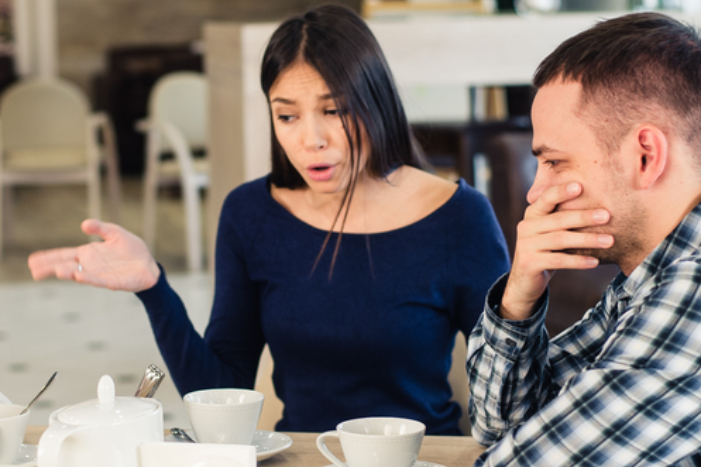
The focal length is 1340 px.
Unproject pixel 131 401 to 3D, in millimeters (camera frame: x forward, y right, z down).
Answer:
(1346, -222, 170)

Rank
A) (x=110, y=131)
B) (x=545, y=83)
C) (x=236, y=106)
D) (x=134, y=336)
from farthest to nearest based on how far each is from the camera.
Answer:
(x=110, y=131) > (x=134, y=336) > (x=236, y=106) > (x=545, y=83)

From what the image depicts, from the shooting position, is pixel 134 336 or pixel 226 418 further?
pixel 134 336

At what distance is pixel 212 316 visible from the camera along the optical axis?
6.92ft

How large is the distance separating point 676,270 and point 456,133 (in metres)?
3.77

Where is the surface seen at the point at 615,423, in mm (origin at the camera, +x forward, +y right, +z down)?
(1187, 230, 166)

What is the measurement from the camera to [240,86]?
4044 mm

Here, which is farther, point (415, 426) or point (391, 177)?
point (391, 177)

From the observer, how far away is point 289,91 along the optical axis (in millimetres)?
1922

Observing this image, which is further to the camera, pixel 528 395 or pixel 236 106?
pixel 236 106

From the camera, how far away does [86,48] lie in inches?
434

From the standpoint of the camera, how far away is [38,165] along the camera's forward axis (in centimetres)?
712

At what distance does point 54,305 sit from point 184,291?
595mm

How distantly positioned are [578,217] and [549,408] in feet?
0.63

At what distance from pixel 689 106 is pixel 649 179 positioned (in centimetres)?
8

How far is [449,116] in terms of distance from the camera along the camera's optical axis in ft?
15.1

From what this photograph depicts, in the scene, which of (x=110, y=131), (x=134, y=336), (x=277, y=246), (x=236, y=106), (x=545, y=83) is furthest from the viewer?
(x=110, y=131)

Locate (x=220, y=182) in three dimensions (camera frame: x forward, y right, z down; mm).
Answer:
(4425, -431, -169)

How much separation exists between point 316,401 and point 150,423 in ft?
2.25

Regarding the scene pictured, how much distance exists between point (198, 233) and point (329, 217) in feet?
15.2

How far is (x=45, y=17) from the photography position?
10862mm

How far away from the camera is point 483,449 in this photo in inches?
61.5

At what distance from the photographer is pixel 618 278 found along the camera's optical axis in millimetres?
1421
